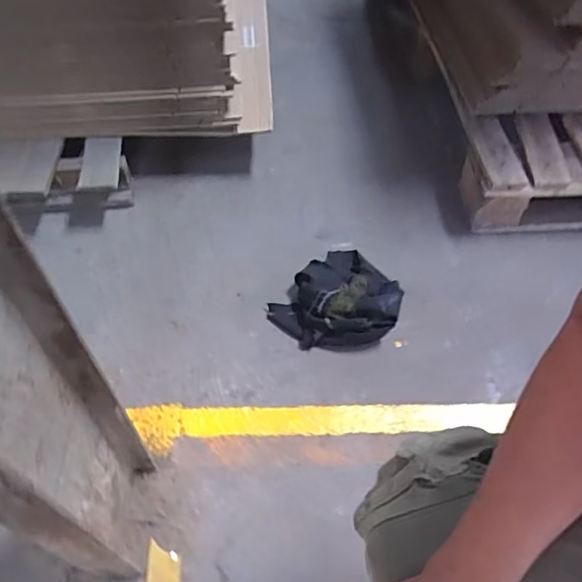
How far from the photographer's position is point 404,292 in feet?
3.56

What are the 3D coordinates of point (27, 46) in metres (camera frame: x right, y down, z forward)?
(-0.499, -0.463, 1.028)

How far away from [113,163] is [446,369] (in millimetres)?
807

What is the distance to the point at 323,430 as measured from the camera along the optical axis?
36.55 inches

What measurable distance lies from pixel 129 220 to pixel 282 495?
0.67 m

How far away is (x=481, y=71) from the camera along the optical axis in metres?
1.21

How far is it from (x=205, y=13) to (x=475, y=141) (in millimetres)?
623

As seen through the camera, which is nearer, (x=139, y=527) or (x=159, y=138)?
(x=139, y=527)

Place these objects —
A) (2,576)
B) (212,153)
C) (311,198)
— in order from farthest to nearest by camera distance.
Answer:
(311,198) > (212,153) > (2,576)

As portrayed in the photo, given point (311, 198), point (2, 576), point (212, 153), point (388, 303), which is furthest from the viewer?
point (311, 198)

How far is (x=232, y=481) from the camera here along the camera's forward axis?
0.87m

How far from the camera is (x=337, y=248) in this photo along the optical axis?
3.843ft

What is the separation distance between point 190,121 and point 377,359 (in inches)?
25.07

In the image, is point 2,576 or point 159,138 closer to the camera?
point 2,576

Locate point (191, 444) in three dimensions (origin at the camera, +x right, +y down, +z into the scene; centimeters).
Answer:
(-16.5, 25.4, 90.0)

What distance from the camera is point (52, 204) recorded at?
1169mm

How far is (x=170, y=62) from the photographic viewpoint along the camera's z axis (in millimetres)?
1079

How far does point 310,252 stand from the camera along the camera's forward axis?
1159 mm

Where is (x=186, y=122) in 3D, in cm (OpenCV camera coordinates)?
(-22.4, -36.1, 116.4)

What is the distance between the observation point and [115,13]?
3.266 ft

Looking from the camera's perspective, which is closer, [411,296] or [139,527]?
[139,527]

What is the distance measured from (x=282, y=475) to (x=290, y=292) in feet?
1.18

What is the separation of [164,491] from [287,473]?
0.19 meters
